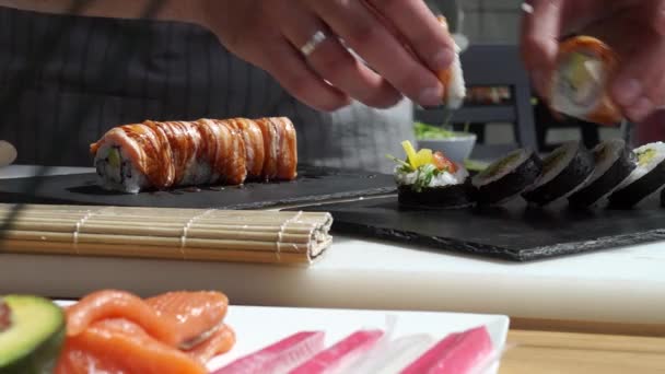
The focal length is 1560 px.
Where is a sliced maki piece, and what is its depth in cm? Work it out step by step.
Location: (431, 180)
Edges: (388, 156), (471, 200)
Span in pixels = sqrt((471 - 388)**2 + (200 - 156)**2) = 94 px
Actual span ~ 6.1 cm
Distance = focal length * actual span / span in pixels = 1560 * 6.1 / 94 = 101.2 cm
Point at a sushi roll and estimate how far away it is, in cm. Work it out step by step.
Location: (196, 153)
Edges: (95, 160), (296, 149)
Span in pixels = sqrt((296 - 95)**2 + (160 - 149)**2) = 201 px
Actual span ~ 14.9 cm
Distance = focal length * actual span / span in pixels = 1560 * 14.9 / 201 = 115.6 cm
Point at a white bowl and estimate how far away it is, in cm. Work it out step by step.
Location: (452, 147)
Edges: (418, 144), (475, 145)
Span in pixels = sqrt((475 - 418)**2 + (145 - 144)**2) = 57 px
Actual span ~ 5.2 cm
Distance = focal length * actual span / span in pixels = 1560 * 5.2 / 57 = 142.3 cm
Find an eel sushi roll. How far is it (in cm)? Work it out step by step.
Location: (453, 78)
Edges: (443, 16), (455, 108)
Span in pixels = sqrt((455 - 443)**2 + (108 - 16)**2) = 93 px
Actual span ~ 5.5 cm
Distance = focal length * actual span / span in pixels = 1560 * 5.5 / 93 = 92.3 cm
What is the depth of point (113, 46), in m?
1.202
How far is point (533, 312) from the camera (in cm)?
76.1
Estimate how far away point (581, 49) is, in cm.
91.1
